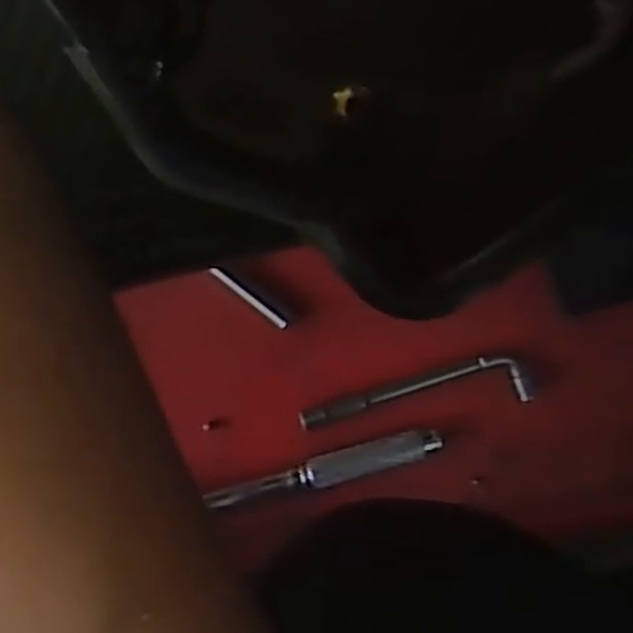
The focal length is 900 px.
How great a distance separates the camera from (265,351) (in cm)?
44.7

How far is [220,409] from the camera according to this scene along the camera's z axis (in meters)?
0.448

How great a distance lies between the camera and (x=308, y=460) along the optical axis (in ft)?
1.463

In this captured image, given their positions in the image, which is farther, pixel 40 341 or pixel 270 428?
pixel 270 428

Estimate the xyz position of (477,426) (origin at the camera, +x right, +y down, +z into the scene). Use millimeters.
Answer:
(80, 55, 450)

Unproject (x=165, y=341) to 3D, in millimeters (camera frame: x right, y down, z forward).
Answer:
(-76, 12, 450)

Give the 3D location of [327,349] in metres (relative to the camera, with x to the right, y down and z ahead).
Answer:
(0.005, 0.017, 0.449)

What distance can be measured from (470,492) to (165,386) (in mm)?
164

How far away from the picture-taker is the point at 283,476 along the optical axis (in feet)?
1.460

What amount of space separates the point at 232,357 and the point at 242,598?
0.303m

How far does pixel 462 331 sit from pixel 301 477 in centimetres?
10.8

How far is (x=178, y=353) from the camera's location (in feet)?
1.478

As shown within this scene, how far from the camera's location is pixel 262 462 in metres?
0.445

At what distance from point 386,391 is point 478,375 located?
4.7 cm

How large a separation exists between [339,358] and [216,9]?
0.287 metres

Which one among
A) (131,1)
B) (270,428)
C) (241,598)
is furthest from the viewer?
(270,428)

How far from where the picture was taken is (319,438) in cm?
44.7

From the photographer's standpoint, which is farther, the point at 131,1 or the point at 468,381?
the point at 468,381

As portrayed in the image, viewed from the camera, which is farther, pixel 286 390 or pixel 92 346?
pixel 286 390

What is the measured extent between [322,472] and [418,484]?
4.8 centimetres

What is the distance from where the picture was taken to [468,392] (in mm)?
451

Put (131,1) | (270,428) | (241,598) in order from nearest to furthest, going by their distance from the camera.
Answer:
(241,598) < (131,1) < (270,428)

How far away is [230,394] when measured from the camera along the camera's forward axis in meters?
0.447
